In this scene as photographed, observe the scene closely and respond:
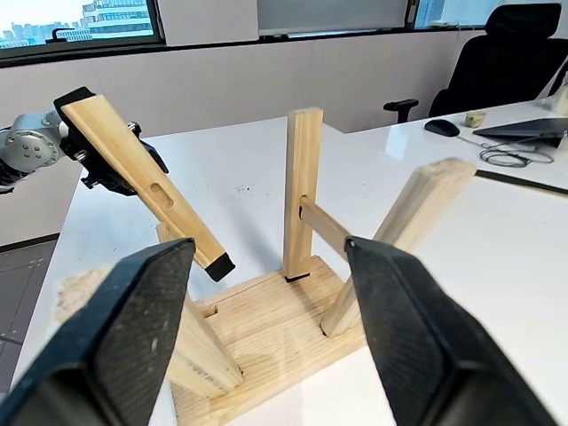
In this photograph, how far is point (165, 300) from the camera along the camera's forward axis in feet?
0.260

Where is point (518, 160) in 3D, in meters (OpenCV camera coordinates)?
(0.587, -0.167, 0.660)

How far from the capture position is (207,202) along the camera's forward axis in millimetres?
567

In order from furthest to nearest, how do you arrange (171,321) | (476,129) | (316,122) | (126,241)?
1. (476,129)
2. (126,241)
3. (316,122)
4. (171,321)

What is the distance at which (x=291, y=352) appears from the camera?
28.1cm

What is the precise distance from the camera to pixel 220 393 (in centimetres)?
25.1

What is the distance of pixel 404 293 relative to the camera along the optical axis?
0.064 m

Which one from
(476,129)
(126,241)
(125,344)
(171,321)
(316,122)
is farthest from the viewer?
(476,129)

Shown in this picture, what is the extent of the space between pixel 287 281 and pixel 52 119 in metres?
0.333

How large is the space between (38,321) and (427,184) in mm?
477

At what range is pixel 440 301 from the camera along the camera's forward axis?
0.061 metres

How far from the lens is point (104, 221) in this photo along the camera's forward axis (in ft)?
1.741

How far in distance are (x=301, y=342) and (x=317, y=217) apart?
136 mm

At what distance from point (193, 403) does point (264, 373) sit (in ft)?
0.234

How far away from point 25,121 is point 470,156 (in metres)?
0.871

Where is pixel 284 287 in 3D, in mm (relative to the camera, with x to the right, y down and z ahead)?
(6, 77, 351)

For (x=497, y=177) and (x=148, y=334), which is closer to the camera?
(x=148, y=334)

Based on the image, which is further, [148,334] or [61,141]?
[61,141]

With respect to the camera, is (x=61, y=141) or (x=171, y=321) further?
(x=61, y=141)

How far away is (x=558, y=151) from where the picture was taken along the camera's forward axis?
69.2 centimetres

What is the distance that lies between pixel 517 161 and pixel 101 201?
3.205ft

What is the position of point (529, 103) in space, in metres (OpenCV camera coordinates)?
(0.943, -0.471, 1.006)

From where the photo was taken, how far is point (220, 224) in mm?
504
